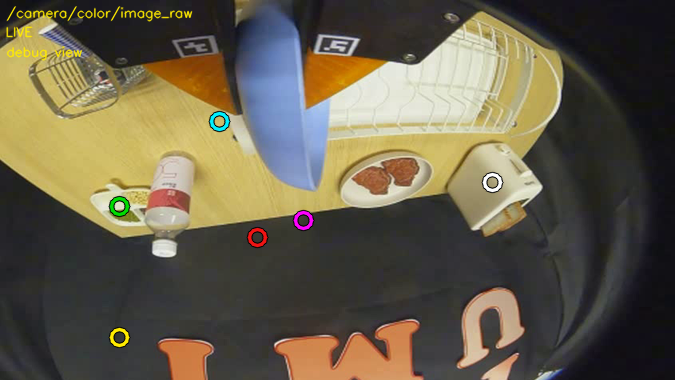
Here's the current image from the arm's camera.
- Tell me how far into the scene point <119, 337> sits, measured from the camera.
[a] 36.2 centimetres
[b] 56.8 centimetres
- a
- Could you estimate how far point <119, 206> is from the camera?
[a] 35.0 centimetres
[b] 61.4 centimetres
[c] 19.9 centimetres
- a
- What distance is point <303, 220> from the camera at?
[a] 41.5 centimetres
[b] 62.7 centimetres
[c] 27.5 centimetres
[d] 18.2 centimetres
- b
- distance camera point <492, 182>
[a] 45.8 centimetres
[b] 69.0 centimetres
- a
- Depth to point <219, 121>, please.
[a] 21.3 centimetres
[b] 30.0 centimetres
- b
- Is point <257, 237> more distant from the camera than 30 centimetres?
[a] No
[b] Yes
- b
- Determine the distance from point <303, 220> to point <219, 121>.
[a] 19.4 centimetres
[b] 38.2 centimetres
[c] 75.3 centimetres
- b
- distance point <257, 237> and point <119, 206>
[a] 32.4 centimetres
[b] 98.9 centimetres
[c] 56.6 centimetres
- a
